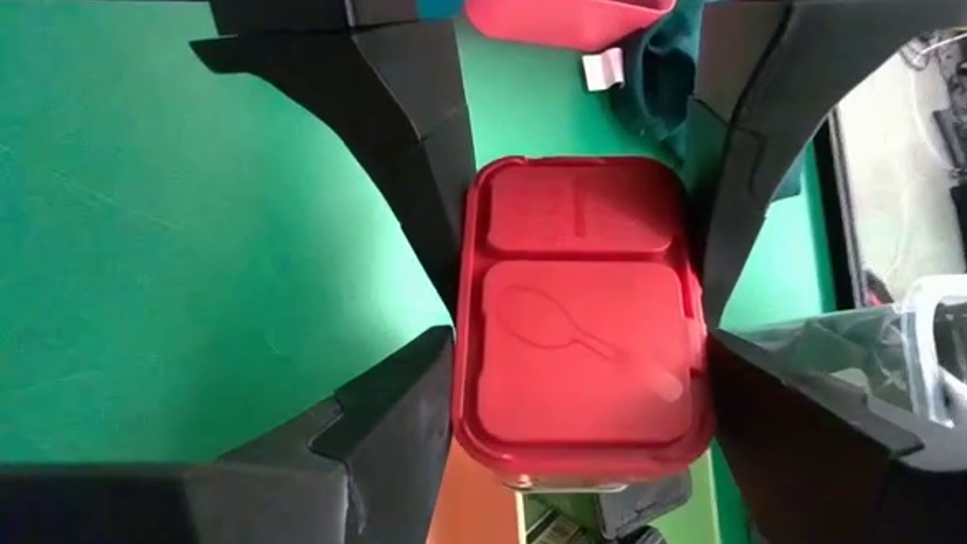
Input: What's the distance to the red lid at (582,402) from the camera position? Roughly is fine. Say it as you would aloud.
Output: Nine centimetres
